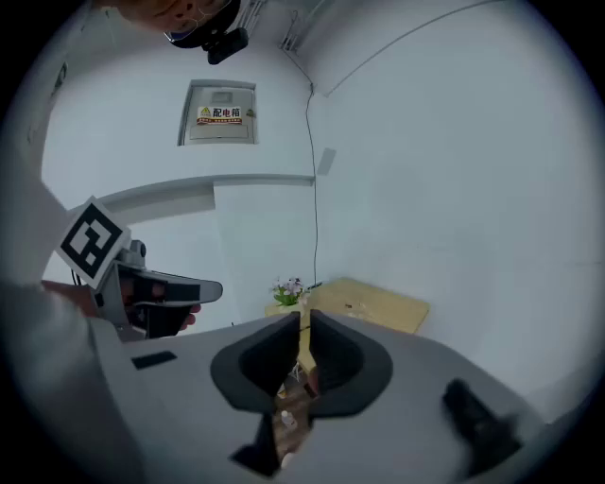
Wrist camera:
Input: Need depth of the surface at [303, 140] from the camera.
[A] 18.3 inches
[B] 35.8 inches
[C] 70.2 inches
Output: [B] 35.8 inches
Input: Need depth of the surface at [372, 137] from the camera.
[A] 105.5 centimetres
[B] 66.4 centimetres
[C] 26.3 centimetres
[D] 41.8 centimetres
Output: [B] 66.4 centimetres
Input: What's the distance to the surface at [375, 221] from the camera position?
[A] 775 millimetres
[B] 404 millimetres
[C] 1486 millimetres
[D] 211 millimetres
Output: [A] 775 millimetres
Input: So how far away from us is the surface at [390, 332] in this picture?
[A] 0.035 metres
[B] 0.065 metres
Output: [B] 0.065 metres
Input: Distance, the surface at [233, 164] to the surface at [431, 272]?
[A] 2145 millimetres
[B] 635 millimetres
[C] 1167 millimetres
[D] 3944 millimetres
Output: [C] 1167 millimetres
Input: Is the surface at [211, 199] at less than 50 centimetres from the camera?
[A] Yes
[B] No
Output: [B] No
